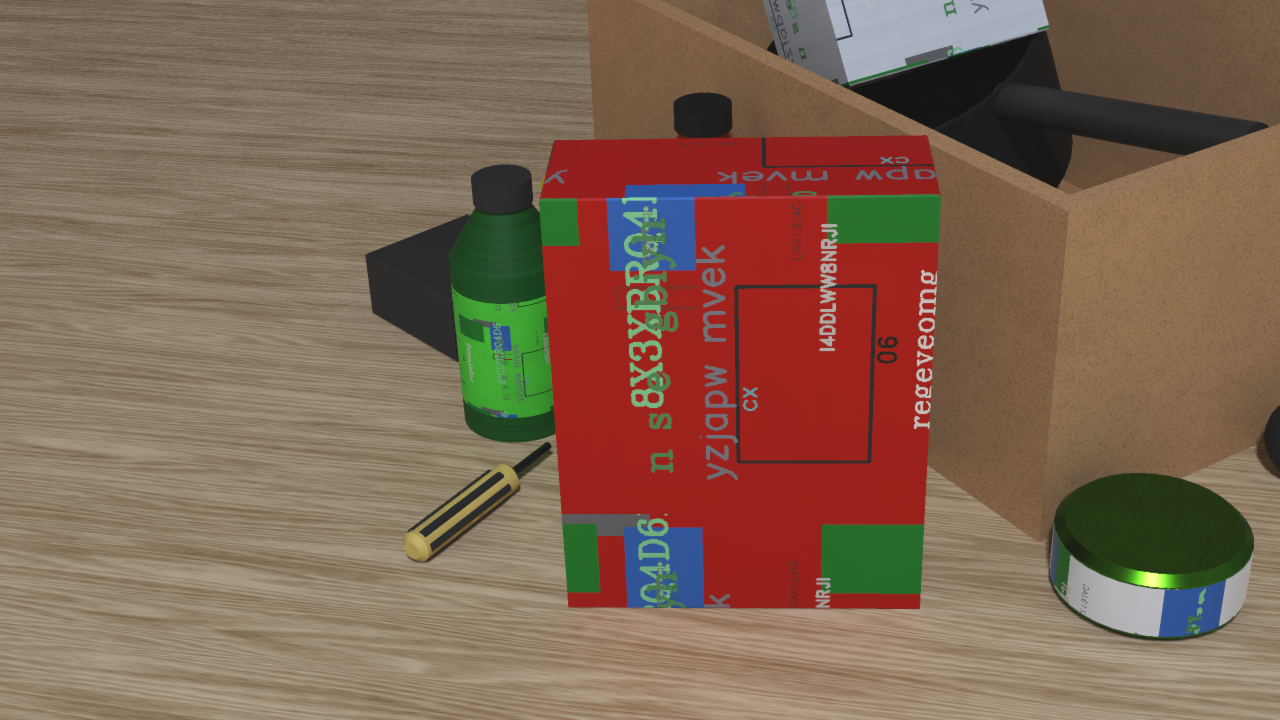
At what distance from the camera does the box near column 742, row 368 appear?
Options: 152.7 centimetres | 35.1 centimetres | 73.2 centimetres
73.2 centimetres
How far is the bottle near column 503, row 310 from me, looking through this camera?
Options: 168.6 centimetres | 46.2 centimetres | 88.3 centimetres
88.3 centimetres
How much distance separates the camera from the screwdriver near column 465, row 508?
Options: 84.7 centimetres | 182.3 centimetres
84.7 centimetres
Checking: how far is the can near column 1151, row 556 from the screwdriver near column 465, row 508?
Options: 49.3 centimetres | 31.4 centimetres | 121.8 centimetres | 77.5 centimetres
31.4 centimetres
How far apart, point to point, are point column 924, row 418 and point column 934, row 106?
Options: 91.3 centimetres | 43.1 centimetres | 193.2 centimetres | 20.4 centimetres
43.1 centimetres
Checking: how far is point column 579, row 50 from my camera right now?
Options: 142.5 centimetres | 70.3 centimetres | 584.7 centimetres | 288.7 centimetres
142.5 centimetres
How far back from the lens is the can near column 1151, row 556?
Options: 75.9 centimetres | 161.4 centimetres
75.9 centimetres
